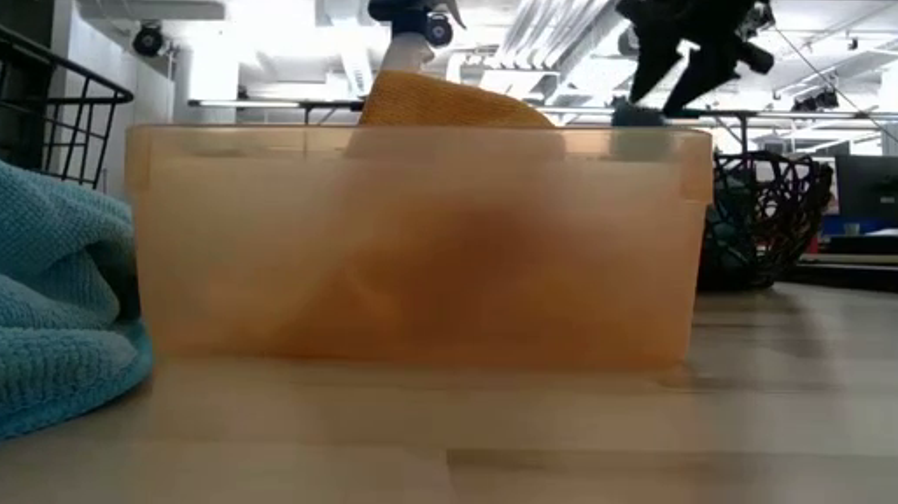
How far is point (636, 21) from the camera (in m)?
0.533
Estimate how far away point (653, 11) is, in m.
0.521
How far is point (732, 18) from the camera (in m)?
0.542
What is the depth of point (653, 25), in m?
0.521
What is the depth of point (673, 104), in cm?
62.6
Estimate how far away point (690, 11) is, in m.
0.558
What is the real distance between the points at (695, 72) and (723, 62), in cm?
2.9
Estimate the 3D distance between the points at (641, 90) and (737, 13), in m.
0.108
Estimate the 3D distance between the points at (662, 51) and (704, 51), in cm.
10.2
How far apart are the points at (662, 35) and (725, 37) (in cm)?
7.6
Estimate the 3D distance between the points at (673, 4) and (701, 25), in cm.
4.3
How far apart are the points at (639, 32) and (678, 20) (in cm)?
3.9
